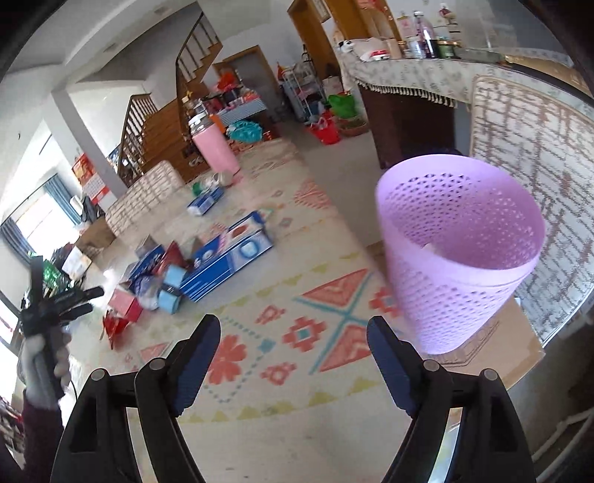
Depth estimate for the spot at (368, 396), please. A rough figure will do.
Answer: about 13 cm
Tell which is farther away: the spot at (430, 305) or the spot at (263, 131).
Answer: the spot at (263, 131)
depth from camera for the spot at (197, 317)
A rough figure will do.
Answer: about 25 cm
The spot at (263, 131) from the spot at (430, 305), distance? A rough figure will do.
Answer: about 295 cm
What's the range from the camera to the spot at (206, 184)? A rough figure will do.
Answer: about 49 cm
